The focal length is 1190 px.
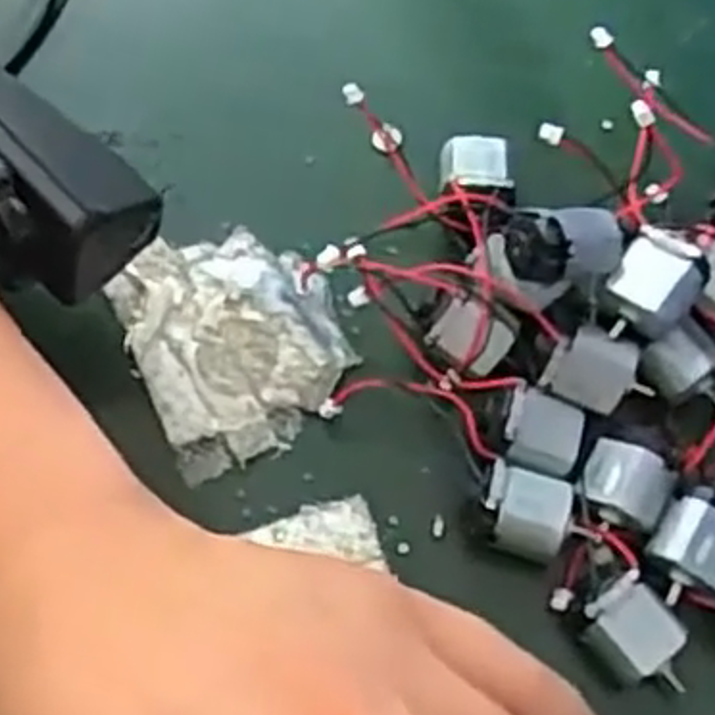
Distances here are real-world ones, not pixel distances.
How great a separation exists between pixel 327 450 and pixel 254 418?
20 millimetres

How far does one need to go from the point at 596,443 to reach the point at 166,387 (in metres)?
0.107

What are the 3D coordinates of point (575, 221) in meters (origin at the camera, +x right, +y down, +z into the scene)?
(0.050, -0.031, 0.278)

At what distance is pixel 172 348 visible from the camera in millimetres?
306

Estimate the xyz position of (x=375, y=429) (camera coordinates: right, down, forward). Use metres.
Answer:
(0.004, 0.018, 0.301)

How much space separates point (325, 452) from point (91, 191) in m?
0.091

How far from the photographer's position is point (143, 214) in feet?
0.880

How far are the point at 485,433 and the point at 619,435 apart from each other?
0.031 meters

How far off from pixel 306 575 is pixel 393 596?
16 mm

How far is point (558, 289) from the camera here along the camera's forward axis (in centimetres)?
29.7

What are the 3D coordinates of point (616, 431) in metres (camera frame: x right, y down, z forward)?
(0.060, 0.017, 0.290)

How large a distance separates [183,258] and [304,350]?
0.043m

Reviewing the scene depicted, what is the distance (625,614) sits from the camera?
10.89 inches

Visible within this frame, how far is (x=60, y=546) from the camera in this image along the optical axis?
21.5 cm

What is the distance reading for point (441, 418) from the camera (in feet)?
0.981

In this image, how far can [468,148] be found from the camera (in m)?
0.317

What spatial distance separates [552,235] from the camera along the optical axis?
276mm

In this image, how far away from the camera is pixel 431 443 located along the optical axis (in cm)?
29.9
